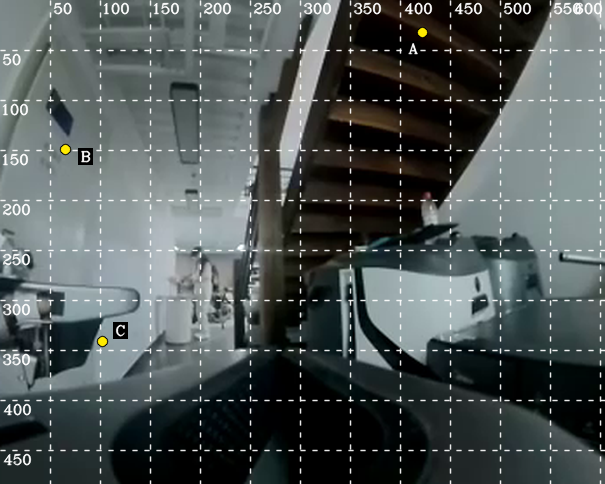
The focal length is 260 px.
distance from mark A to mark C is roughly 9ft
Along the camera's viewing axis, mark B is 3ft out.
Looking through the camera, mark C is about 5ft away.
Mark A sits 3ft from the camera.
